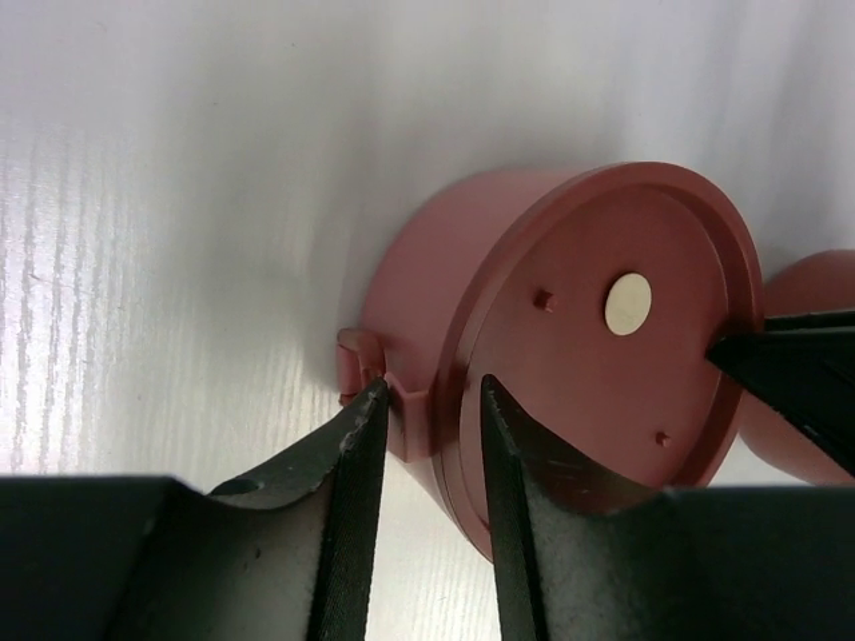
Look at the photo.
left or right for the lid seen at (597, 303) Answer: right
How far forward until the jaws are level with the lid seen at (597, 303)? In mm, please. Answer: 33
